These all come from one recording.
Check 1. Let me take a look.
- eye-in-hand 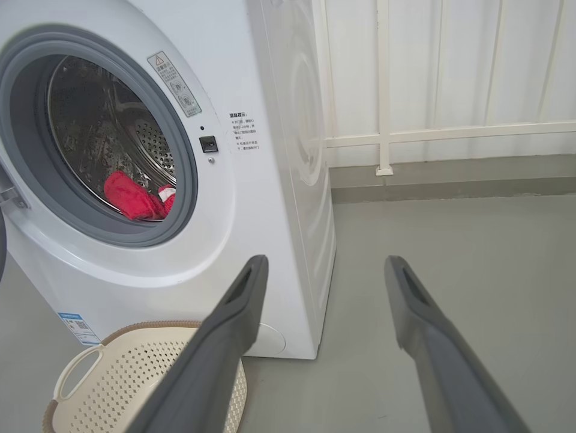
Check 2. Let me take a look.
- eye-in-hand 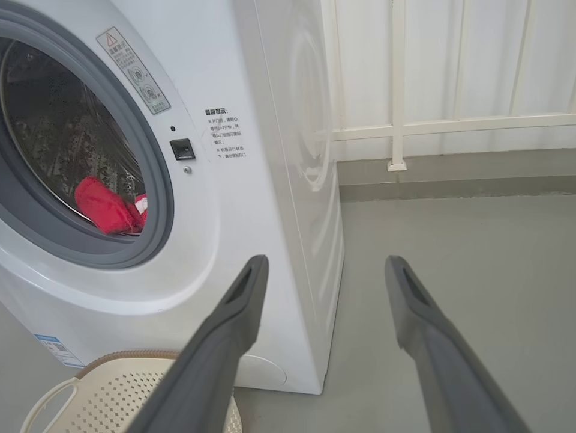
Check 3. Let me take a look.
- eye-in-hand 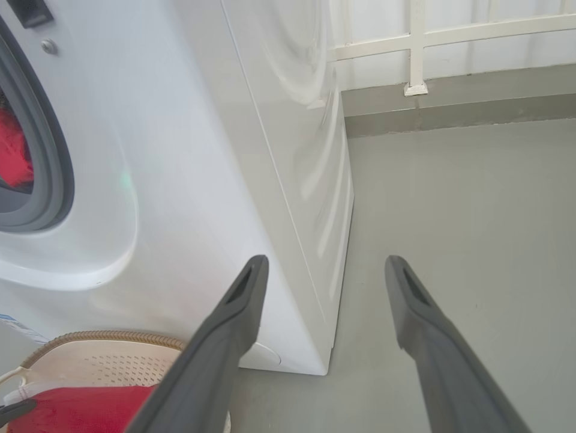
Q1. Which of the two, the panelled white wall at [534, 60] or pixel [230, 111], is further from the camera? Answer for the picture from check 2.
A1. the panelled white wall at [534, 60]

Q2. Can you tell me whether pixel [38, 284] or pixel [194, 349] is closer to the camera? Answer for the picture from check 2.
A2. pixel [194, 349]

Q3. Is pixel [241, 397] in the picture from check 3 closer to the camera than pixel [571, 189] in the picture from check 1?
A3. yes

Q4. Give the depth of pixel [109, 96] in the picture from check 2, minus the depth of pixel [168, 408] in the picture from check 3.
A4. 24.9 cm

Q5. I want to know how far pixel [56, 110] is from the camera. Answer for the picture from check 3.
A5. 21.6 cm

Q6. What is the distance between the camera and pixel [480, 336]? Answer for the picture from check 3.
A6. 37.6 cm

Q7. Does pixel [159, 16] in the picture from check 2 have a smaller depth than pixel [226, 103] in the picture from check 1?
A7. yes

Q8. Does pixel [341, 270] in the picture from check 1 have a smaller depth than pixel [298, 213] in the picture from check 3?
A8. no

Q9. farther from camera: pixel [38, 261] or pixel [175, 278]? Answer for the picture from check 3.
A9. pixel [38, 261]

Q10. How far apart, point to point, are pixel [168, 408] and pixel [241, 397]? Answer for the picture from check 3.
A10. 41.7 cm

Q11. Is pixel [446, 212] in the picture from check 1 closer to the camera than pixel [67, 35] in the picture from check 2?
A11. no

